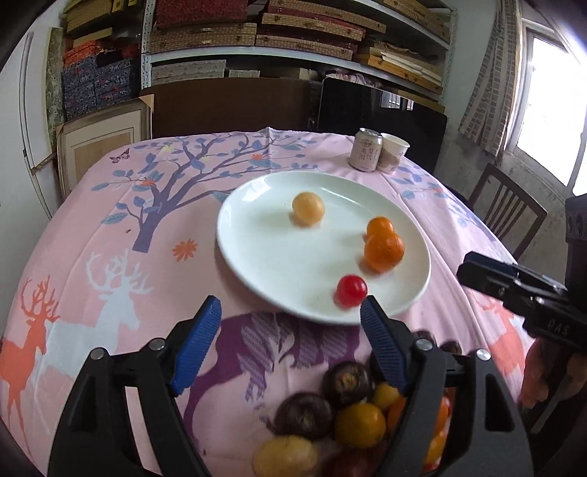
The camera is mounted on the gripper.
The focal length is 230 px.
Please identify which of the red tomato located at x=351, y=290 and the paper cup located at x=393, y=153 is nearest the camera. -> The red tomato sits closer.
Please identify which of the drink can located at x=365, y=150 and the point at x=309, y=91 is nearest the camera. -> The drink can located at x=365, y=150 sits closer.
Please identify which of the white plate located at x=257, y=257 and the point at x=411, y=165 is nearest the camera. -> The white plate located at x=257, y=257 sits closer.
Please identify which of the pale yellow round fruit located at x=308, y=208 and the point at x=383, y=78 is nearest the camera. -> The pale yellow round fruit located at x=308, y=208 sits closer.
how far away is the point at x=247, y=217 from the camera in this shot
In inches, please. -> I'd say 10.7 inches.
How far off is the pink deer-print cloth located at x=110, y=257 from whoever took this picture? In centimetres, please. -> 20.9 centimetres, roughly.
